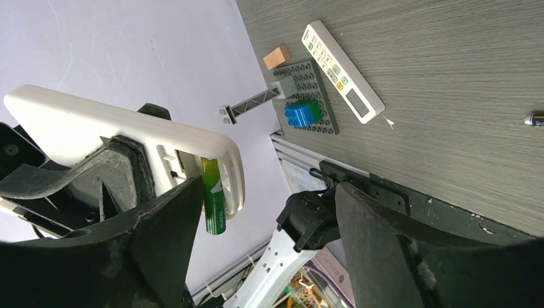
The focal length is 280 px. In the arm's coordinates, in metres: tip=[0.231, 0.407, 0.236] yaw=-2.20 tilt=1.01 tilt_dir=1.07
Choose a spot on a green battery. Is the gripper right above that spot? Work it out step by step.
Green battery: at (213, 196)
Spot straight below the gripper: (267, 186)
Gap right in the image ≈ -0.003 m
Gap up in the image ≈ 0.014 m, after correcting for the viewing angle (in raw pixels, the point is below the landing spot)
Image right, in the arm's axes = (cos(yaw), sin(yaw)) = (cos(-2.20), sin(-2.20)) = (-0.589, -0.808)
Image up, in the arm's axes = (-sin(yaw), cos(yaw)) = (0.808, -0.589)
Move = gap right × image right + gap up × image up = -0.003 × (-0.589, -0.808) + 0.014 × (0.808, -0.589) = (0.013, -0.006) m
Target = tip + move = (0.231, 0.407) + (0.013, -0.006) = (0.244, 0.401) m
Length of the move = √(0.013² + (-0.006)²) = 0.014 m
Lined up (within 0.02 m)? 0.014 < 0.02, so yes
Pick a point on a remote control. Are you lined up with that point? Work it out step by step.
Remote control: at (115, 131)
Spot straight below the gripper: (267, 186)
Gap right in the image ≈ -0.045 m
Gap up in the image ≈ 0.035 m
Image right, in the arm's axes = (cos(yaw), sin(yaw)) = (cos(-2.20), sin(-2.20)) = (-0.589, -0.808)
Image up, in the arm's axes = (-sin(yaw), cos(yaw)) = (0.808, -0.589)
Move = gap right × image right + gap up × image up = -0.045 × (-0.589, -0.808) + 0.035 × (0.808, -0.589) = (0.055, 0.016) m
Target = tip + move = (0.231, 0.407) + (0.055, 0.016) = (0.286, 0.423) m
Length of the move = √(0.055² + 0.016²) = 0.057 m
Lined up (within 0.02 m)? 0.057 ≥ 0.02, so no
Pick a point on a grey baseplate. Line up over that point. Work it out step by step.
Grey baseplate: at (306, 82)
Spot straight below the gripper: (267, 186)
Gap right in the image ≈ -0.204 m, after correcting for the viewing angle (in raw pixels, the point is right of the landing spot)
Gap up in the image ≈ -0.178 m, after correcting for the viewing angle (in raw pixels, the point is above the landing spot)
Image right, in the arm's axes = (cos(yaw), sin(yaw)) = (cos(-2.20), sin(-2.20)) = (-0.589, -0.808)
Image up, in the arm's axes = (-sin(yaw), cos(yaw)) = (0.808, -0.589)
Move = gap right × image right + gap up × image up = -0.204 × (-0.589, -0.808) + (-0.178) × (0.808, -0.589) = (-0.024, 0.270) m
Target = tip + move = (0.231, 0.407) + (-0.024, 0.270) = (0.207, 0.677) m
Length of the move = √((-0.024)² + 0.270²) = 0.271 m
Lined up before moving (within 0.02 m)? 0.271 ≥ 0.02, so no
